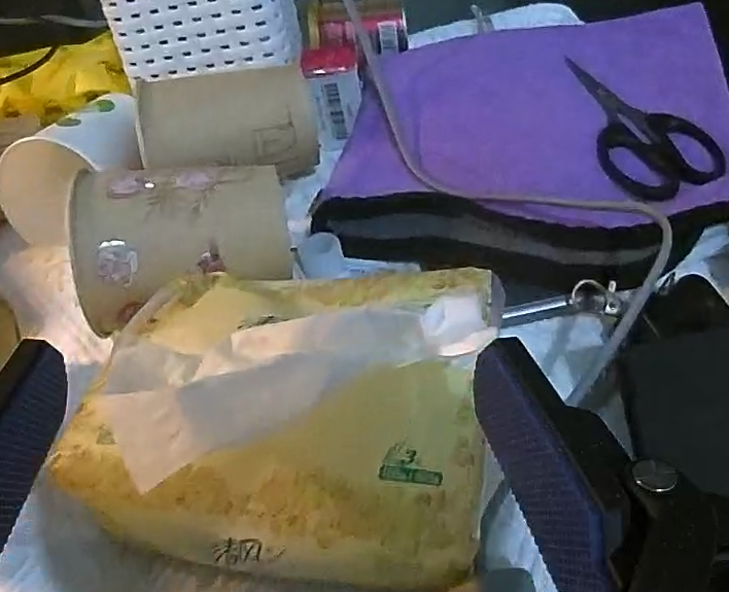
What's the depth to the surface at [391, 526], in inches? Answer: About 5.8 in.
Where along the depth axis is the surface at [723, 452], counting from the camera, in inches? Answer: Close to 6.6 in.
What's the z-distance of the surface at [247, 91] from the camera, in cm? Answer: Roughly 28.6 cm.
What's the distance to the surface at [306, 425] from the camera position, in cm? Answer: The surface at [306, 425] sits about 15.5 cm away.
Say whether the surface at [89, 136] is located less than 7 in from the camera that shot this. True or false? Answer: false
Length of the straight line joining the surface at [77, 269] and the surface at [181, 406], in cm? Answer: Just about 10.6 cm.
